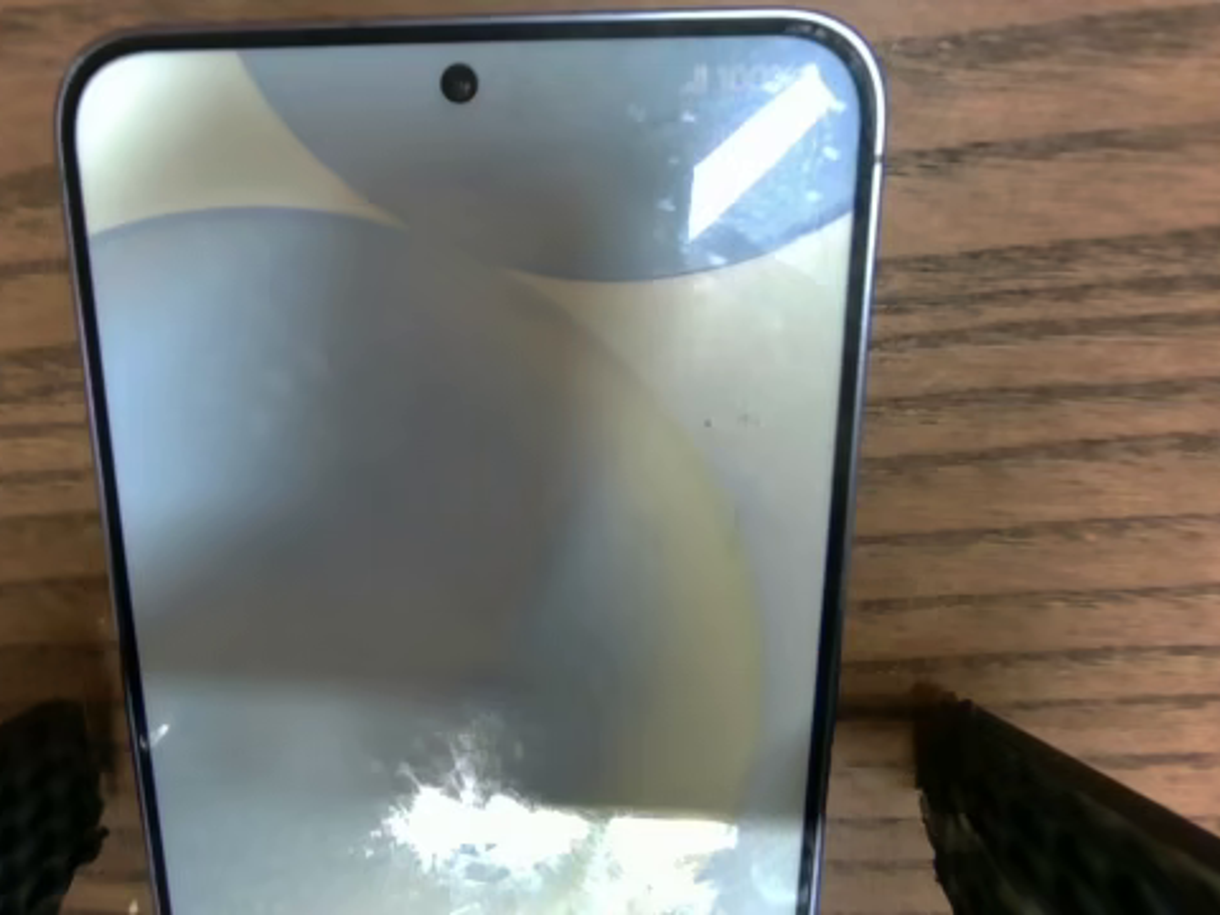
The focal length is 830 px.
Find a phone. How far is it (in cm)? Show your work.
Pixel: (476, 242)
Opposite edges: (97, 463), (852, 463)
Size in the image = 852 - 97 = 755 px
Actual size: about 7.9 cm
Depth = focal length * actual size / size in the image = 830 * 7.9 / 755 = 8.7 cm
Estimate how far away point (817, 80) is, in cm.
7.7
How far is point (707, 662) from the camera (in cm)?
9.4
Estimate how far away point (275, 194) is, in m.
0.081
